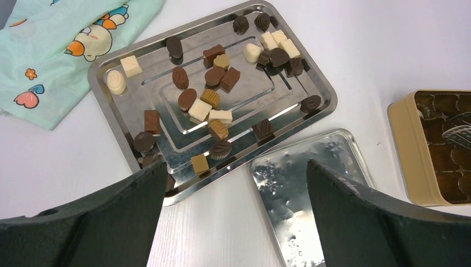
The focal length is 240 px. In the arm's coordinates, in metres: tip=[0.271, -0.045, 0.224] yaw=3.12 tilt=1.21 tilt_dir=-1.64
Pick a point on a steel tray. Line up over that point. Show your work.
Steel tray: at (250, 92)
Going straight down, the gripper lands at: (220, 193)
Offset right in the image ~ 0.046 m
Offset up in the image ~ 0.166 m
Image right, in the arm's axes = (cos(yaw), sin(yaw)) = (cos(3.12), sin(3.12)) = (-1.000, 0.022)
Image up, in the arm's axes = (-sin(yaw), cos(yaw)) = (-0.022, -1.000)
Move = offset right * image right + offset up * image up = 0.046 * (-1.000, 0.022) + 0.166 * (-0.022, -1.000) = (-0.050, -0.165) m
Target = tip + move = (0.271, -0.045) + (-0.050, -0.165) = (0.221, -0.210) m
Length of the move = sqrt((-0.050)**2 + (-0.165)**2) = 0.172 m
Already lined up (within 0.02 m)? 0.172 >= 0.02, so no
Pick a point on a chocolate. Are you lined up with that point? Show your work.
Chocolate: at (210, 98)
Going straight down, the gripper lands at: (220, 193)
Offset right in the image ~ -0.019 m
Offset up in the image ~ 0.140 m
Image right, in the arm's axes = (cos(yaw), sin(yaw)) = (cos(3.12), sin(3.12)) = (-1.000, 0.022)
Image up, in the arm's axes = (-sin(yaw), cos(yaw)) = (-0.022, -1.000)
Move = offset right * image right + offset up * image up = -0.019 * (-1.000, 0.022) + 0.140 * (-0.022, -1.000) = (0.016, -0.140) m
Target = tip + move = (0.271, -0.045) + (0.016, -0.140) = (0.287, -0.185) m
Length of the move = sqrt(0.016**2 + (-0.140)**2) = 0.141 m
Lined up (within 0.02 m)? 0.141 >= 0.02, so no
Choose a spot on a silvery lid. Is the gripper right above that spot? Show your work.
Silvery lid: at (289, 189)
Going straight down, the gripper lands at: (220, 193)
Offset right in the image ~ 0.104 m
Offset up in the image ~ 0.006 m
Image right, in the arm's axes = (cos(yaw), sin(yaw)) = (cos(3.12), sin(3.12)) = (-1.000, 0.022)
Image up, in the arm's axes = (-sin(yaw), cos(yaw)) = (-0.022, -1.000)
Move = offset right * image right + offset up * image up = 0.104 * (-1.000, 0.022) + 0.006 * (-0.022, -1.000) = (-0.104, -0.004) m
Target = tip + move = (0.271, -0.045) + (-0.104, -0.004) = (0.167, -0.049) m
Length of the move = sqrt((-0.104)**2 + (-0.004)**2) = 0.104 m
Lined up (within 0.02 m)? 0.104 >= 0.02, so no
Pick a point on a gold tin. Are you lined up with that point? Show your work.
Gold tin: at (401, 146)
Going straight down, the gripper lands at: (220, 193)
Offset right in the image ~ 0.299 m
Offset up in the image ~ 0.077 m
Image right, in the arm's axes = (cos(yaw), sin(yaw)) = (cos(3.12), sin(3.12)) = (-1.000, 0.022)
Image up, in the arm's axes = (-sin(yaw), cos(yaw)) = (-0.022, -1.000)
Move = offset right * image right + offset up * image up = 0.299 * (-1.000, 0.022) + 0.077 * (-0.022, -1.000) = (-0.301, -0.070) m
Target = tip + move = (0.271, -0.045) + (-0.301, -0.070) = (-0.030, -0.115) m
Length of the move = sqrt((-0.301)**2 + (-0.070)**2) = 0.309 m
Lined up (within 0.02 m)? 0.309 >= 0.02, so no
